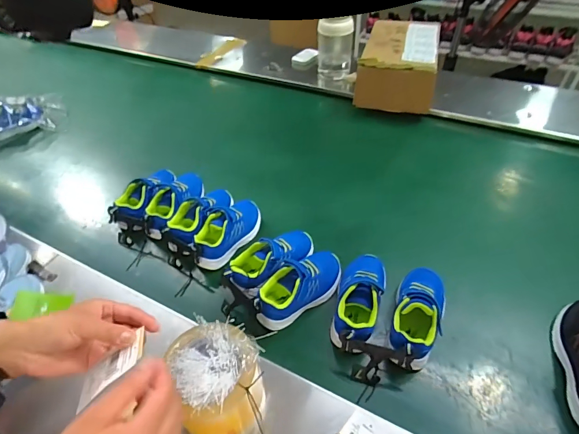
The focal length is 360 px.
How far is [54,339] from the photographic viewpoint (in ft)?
1.134

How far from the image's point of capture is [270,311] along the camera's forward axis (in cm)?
55.2

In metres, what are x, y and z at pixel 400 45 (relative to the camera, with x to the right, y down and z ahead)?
(0.306, -0.472, 1.001)

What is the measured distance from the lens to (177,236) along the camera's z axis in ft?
2.160

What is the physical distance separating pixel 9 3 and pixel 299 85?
1.043 metres

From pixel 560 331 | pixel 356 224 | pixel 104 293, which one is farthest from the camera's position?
pixel 356 224

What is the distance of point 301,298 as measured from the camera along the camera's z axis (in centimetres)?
56.2

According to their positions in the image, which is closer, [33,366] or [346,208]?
[33,366]

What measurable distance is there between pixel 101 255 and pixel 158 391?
487mm

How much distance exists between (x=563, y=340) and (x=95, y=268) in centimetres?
77.3

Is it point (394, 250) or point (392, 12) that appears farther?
point (392, 12)

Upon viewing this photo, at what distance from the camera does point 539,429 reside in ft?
1.544

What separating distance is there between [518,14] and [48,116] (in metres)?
1.741

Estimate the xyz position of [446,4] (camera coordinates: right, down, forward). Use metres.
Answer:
(0.875, -1.183, 2.021)

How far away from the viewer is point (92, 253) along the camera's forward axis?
700mm

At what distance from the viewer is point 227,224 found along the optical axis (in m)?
0.658

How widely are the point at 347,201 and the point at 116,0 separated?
5.521ft

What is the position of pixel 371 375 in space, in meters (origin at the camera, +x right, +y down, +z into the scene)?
(0.116, 0.224, 0.514)

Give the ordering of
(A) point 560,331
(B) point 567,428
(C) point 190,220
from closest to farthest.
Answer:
(B) point 567,428 → (A) point 560,331 → (C) point 190,220

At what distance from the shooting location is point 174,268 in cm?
68.1

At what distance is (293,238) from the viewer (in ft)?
2.158

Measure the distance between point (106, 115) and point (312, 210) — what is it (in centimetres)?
69.5
